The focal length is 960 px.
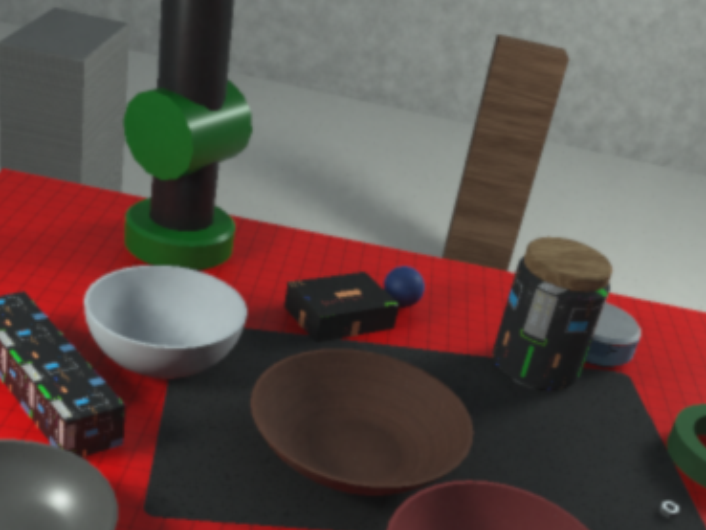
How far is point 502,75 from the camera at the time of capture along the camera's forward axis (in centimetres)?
235.5

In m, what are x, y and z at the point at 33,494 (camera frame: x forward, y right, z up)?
(0.664, -0.218, -0.157)

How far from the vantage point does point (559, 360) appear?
2.895ft

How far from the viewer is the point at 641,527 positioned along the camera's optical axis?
0.75 metres

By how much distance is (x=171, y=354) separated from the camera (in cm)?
77.1

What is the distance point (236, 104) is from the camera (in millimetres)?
967

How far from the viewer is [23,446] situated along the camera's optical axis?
2.204ft

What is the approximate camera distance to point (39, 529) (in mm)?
644

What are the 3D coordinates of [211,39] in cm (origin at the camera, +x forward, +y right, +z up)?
(90.3, -12.7, 20.3)

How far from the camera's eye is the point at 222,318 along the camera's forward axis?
86.8cm

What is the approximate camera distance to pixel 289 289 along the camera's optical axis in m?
0.94

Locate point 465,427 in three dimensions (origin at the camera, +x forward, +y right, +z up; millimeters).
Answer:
(764, 91, -131)
